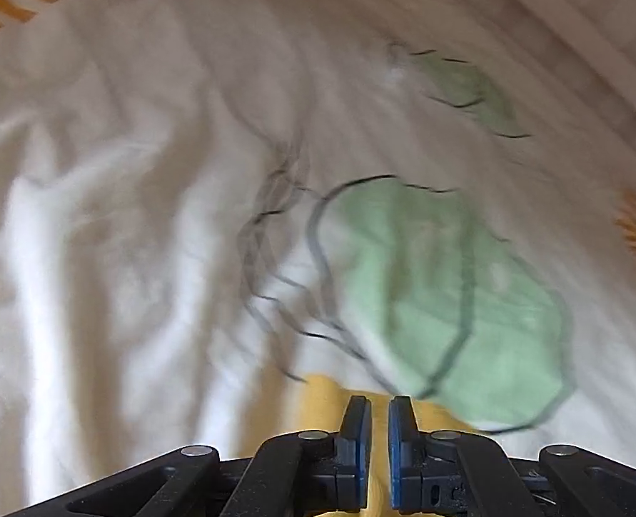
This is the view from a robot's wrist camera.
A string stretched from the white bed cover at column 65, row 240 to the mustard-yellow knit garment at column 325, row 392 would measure 13.6 centimeters.
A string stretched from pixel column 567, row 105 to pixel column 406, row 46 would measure 41.9 centimeters.
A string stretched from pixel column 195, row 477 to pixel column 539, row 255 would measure 49.8 centimeters.
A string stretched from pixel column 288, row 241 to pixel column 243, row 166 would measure 6.0 centimeters.
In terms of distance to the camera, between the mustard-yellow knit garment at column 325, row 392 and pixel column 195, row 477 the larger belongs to the mustard-yellow knit garment at column 325, row 392.
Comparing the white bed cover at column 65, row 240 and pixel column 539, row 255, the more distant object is pixel column 539, row 255.
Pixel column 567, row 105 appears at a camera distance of 97.8 centimeters.
